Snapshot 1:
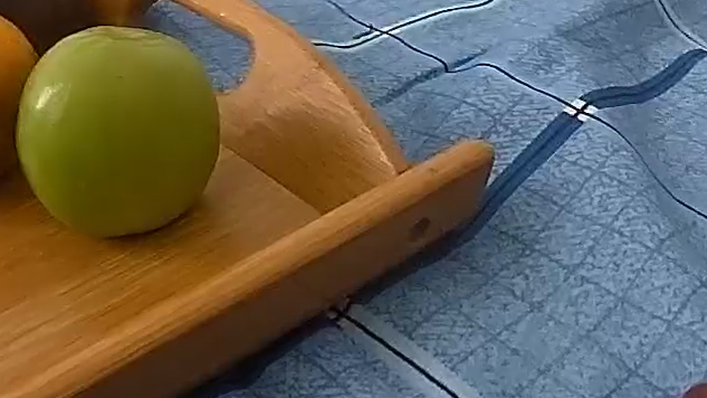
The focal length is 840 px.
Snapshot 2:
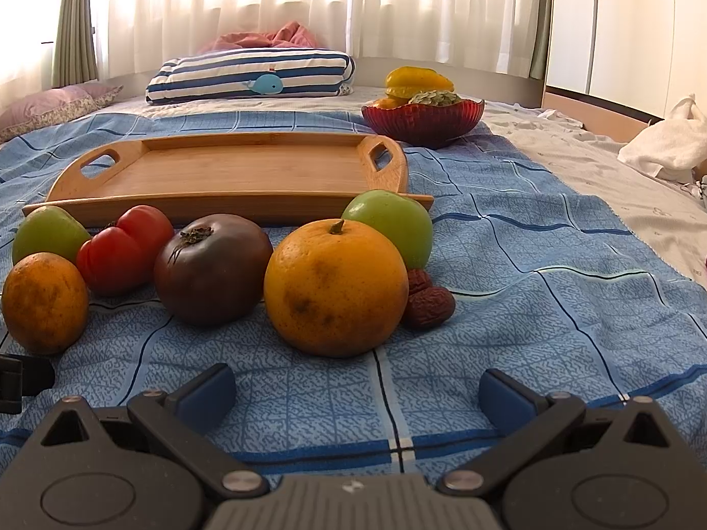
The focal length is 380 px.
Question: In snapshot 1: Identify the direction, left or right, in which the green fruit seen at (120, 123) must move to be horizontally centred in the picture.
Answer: right

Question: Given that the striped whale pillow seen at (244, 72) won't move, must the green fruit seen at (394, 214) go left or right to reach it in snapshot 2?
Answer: left

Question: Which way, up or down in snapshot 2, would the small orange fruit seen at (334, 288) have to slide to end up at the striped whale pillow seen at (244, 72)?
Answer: up

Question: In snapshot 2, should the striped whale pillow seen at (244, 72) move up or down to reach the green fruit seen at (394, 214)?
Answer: down

